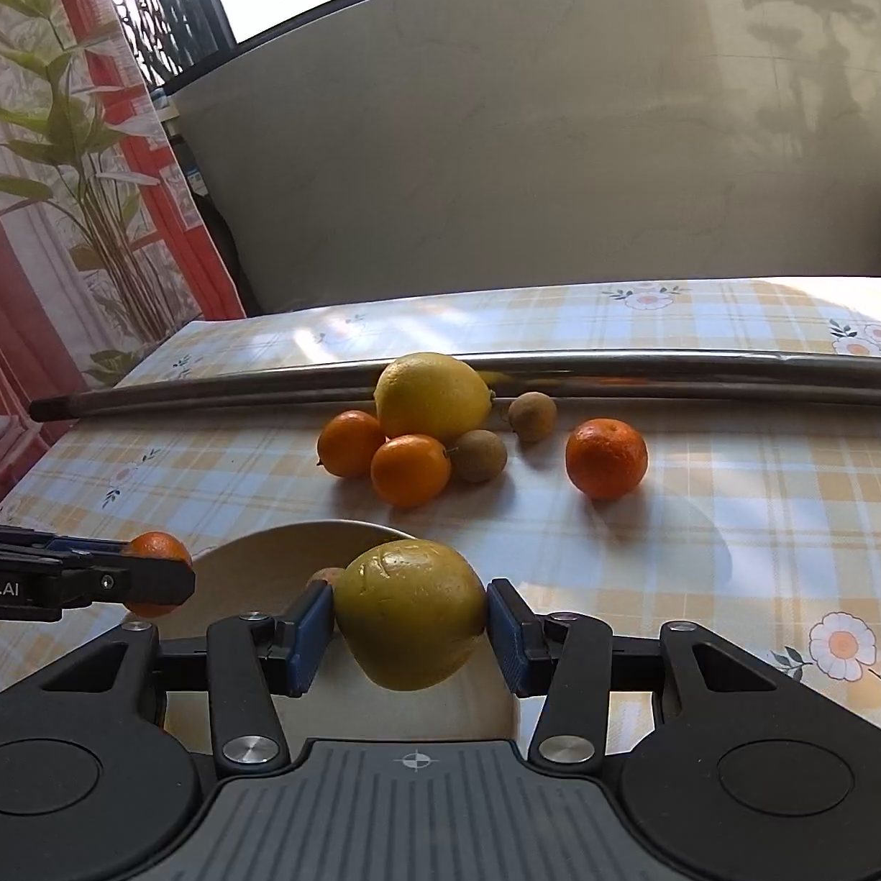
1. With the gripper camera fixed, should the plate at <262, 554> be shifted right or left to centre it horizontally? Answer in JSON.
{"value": "right"}
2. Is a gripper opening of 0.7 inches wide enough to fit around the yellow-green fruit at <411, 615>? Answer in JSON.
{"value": false}
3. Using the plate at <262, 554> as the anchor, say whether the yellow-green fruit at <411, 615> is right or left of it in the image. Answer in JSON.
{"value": "right"}
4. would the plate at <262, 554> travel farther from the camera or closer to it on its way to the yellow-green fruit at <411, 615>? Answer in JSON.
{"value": "closer"}
